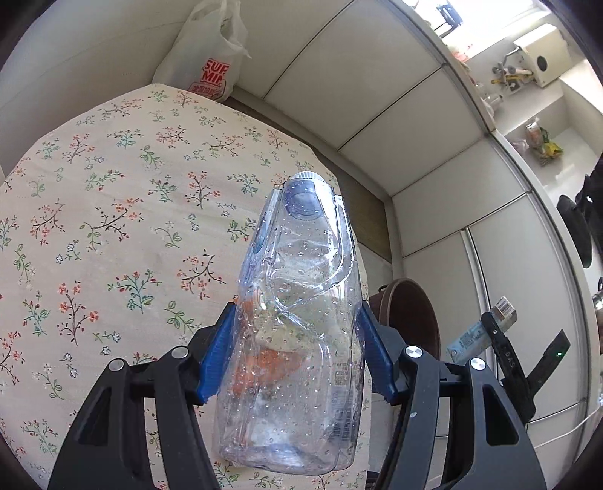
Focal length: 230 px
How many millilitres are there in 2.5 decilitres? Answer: 250 millilitres
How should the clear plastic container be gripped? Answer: Gently, so it doesn't get squashed.
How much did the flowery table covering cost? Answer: The photo can't tell me what the covering cost.
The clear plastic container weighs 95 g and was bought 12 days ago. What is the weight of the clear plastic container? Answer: The clear plastic container weighs 95 g.
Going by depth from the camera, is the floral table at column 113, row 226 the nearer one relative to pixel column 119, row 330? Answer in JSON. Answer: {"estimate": false}
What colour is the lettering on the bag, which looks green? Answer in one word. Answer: Red
